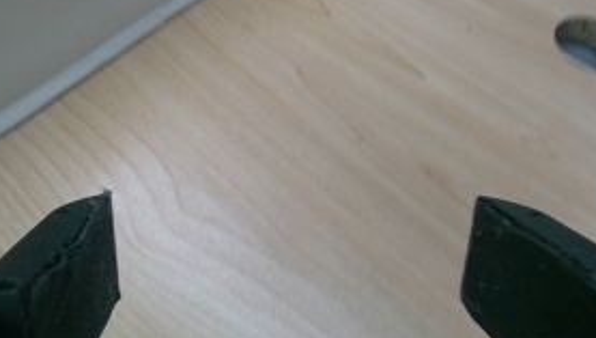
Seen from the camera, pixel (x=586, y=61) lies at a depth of 12 in.
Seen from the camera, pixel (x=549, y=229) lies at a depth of 3 in.
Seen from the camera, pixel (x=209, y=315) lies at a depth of 8 in.
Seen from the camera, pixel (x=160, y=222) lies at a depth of 9 in.
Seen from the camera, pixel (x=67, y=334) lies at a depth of 3 in.
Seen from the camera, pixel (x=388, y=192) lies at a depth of 10 in.
